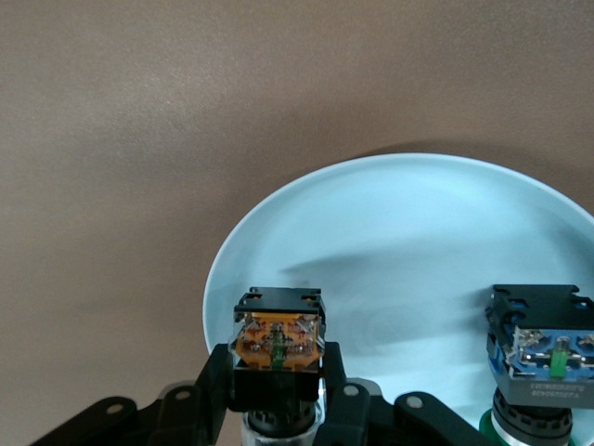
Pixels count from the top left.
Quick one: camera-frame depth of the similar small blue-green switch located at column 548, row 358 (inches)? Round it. Approximately 5 in.
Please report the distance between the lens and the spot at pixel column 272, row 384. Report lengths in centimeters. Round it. Approximately 14 cm.
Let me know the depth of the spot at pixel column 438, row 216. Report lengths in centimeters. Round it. Approximately 14 cm.
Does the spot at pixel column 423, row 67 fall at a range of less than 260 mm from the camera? Yes.
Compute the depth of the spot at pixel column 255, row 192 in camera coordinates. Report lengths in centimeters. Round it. Approximately 16 cm.
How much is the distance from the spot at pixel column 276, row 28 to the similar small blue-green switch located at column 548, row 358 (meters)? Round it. Approximately 0.16 m.
